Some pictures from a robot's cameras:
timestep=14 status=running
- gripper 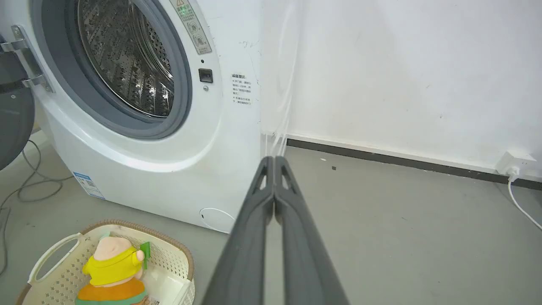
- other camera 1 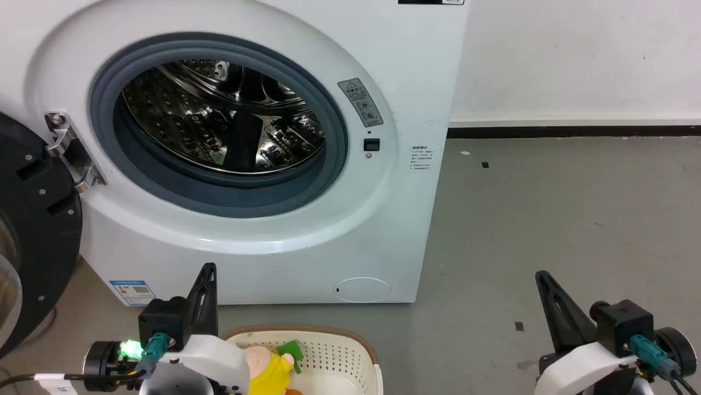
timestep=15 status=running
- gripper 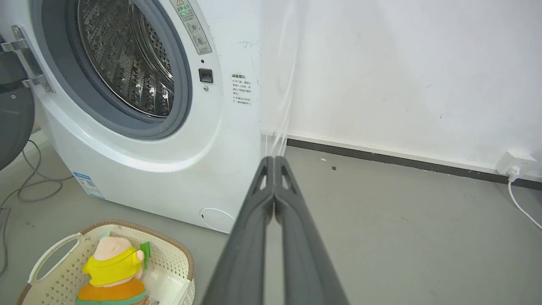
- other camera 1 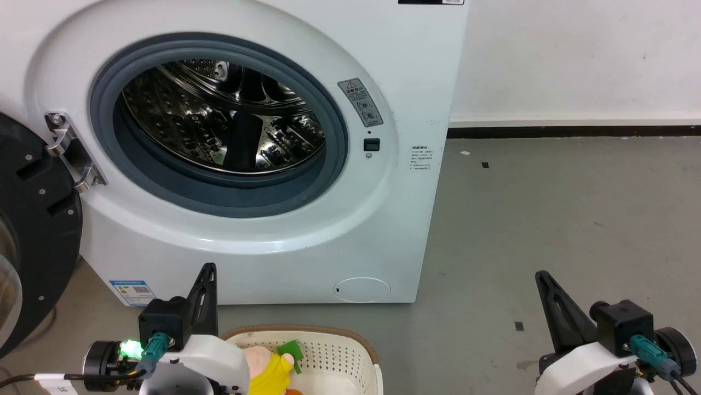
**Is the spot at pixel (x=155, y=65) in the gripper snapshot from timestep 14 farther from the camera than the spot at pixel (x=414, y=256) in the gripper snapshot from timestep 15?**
yes

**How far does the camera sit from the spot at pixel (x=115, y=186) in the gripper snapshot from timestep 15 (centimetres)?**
60.5 centimetres

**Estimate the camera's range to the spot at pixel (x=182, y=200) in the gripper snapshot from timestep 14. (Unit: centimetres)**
55.7 centimetres

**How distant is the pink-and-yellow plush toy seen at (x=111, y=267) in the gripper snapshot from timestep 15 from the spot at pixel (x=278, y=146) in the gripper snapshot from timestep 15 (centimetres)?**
51.3 centimetres

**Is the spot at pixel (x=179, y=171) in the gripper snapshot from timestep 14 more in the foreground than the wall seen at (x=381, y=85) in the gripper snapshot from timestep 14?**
yes

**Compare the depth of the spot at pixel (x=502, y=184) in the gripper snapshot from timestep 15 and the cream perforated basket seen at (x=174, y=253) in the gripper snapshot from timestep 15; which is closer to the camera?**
the cream perforated basket seen at (x=174, y=253) in the gripper snapshot from timestep 15

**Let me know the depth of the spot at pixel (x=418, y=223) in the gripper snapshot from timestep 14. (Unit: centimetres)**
69.2 centimetres

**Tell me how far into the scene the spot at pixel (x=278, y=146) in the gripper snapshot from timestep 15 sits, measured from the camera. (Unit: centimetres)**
66.9 centimetres

